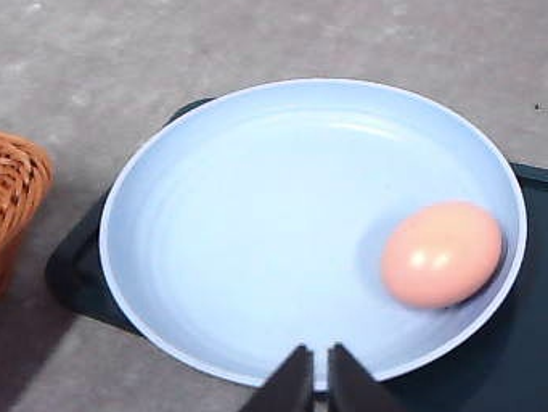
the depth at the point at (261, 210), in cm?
37.4cm
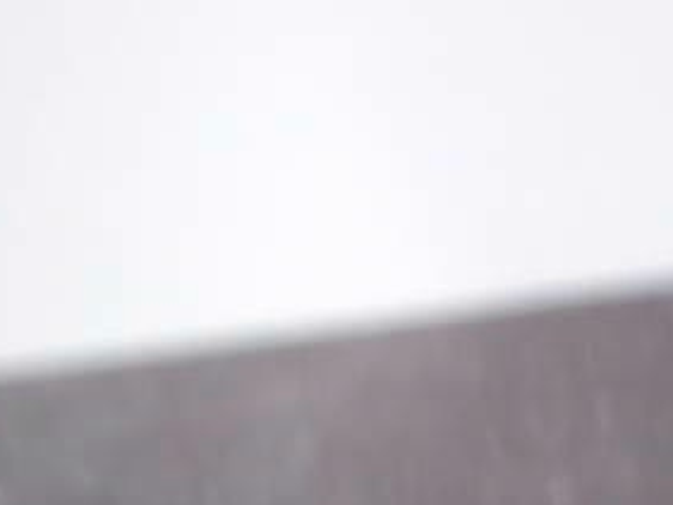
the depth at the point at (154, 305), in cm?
82.0cm
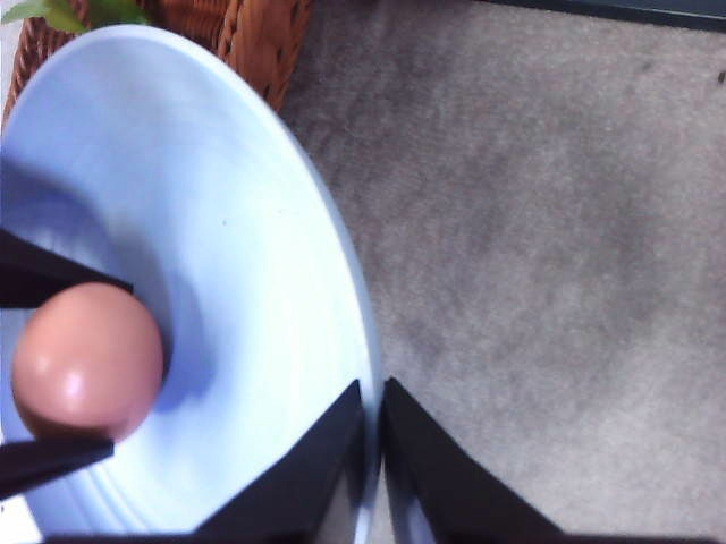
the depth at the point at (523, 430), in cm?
19.9cm
